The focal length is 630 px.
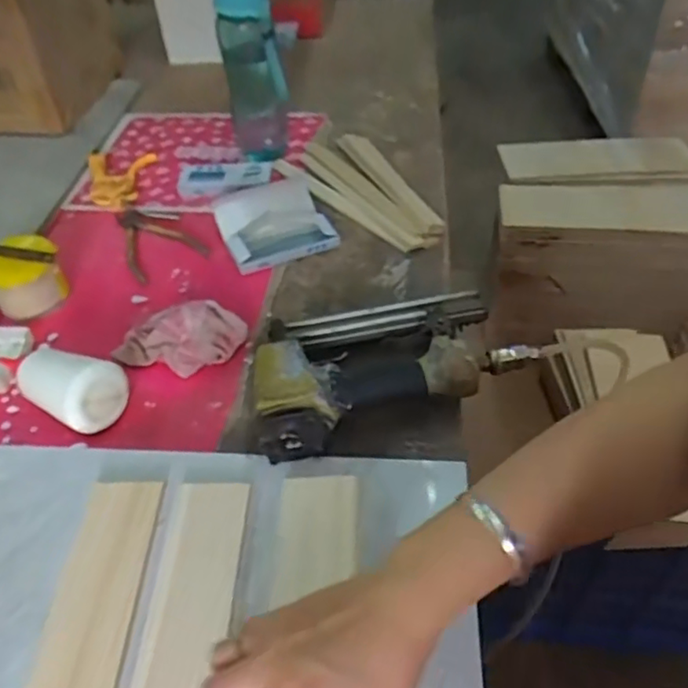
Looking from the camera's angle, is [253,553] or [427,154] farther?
[427,154]

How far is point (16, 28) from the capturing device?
836 mm

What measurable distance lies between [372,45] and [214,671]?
1.236 meters

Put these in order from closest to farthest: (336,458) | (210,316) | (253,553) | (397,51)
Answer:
(253,553) < (336,458) < (210,316) < (397,51)

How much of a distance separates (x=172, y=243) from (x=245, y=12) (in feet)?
0.963

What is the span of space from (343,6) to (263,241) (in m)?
0.793

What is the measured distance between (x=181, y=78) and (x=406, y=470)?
925mm

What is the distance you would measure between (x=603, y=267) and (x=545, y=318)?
0.383 ft

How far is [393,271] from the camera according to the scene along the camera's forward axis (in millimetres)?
712

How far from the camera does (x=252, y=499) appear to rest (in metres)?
0.486

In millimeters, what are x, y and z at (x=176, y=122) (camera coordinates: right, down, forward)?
(-269, -355, 1003)

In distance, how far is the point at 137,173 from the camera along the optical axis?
0.902 m

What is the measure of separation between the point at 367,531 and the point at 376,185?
517 millimetres

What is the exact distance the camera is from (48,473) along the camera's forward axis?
51.8 cm

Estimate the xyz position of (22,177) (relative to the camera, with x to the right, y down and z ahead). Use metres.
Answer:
(-0.454, -0.236, 0.883)

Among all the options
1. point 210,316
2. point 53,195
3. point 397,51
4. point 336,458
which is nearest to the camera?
point 336,458

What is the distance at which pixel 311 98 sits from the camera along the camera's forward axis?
3.355ft

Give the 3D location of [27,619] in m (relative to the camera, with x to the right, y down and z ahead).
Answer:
(-0.221, 0.192, 0.436)

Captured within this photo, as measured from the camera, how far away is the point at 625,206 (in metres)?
0.915

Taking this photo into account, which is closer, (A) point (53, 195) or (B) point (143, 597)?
(B) point (143, 597)

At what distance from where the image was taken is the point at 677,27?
1.579 meters

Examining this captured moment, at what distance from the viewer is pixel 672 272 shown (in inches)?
33.78

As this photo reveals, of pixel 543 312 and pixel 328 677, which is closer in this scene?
pixel 328 677
